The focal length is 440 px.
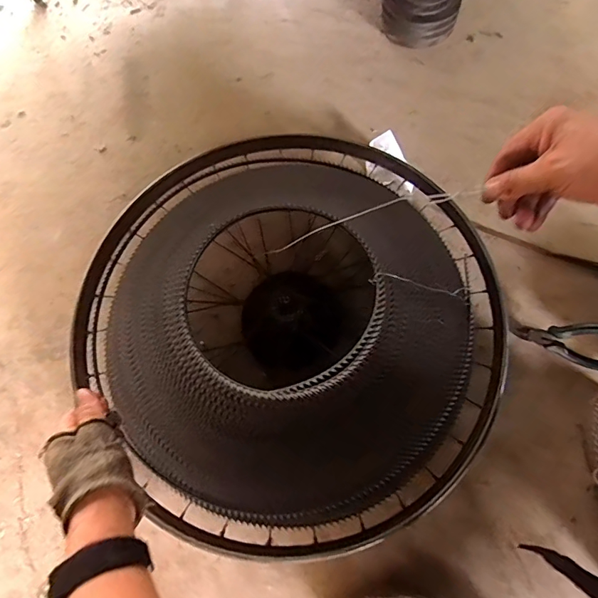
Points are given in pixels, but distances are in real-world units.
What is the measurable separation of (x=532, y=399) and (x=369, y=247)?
1.178 feet

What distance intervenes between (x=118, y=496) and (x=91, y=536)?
1.32 inches

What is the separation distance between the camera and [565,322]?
0.688m

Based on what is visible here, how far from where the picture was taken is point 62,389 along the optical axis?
714mm

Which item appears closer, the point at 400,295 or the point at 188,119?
the point at 400,295

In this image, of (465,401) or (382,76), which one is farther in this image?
(382,76)

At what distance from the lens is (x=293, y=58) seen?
87.5cm

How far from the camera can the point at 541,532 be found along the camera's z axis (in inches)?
24.00

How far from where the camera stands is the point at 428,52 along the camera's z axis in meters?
0.871

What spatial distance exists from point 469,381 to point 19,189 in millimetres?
840

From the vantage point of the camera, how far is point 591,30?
850 millimetres

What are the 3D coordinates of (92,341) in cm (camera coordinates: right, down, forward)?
(-30.0, 6.0, 67.1)

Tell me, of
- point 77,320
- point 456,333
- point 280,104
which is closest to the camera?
point 456,333

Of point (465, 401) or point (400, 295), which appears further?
point (465, 401)

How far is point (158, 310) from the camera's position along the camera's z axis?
0.573 meters

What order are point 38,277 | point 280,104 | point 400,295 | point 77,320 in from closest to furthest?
point 400,295 → point 77,320 → point 38,277 → point 280,104

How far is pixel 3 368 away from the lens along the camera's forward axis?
2.396 feet

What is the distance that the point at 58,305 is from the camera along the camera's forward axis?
75.8 centimetres

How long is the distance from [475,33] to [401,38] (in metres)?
0.162

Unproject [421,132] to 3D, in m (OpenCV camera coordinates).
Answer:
(0.236, -0.322, 0.816)

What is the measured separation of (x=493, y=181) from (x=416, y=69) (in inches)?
23.69

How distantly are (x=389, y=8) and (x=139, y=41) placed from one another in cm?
52.9

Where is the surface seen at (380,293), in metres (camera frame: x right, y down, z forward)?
(0.102, -0.008, 0.539)
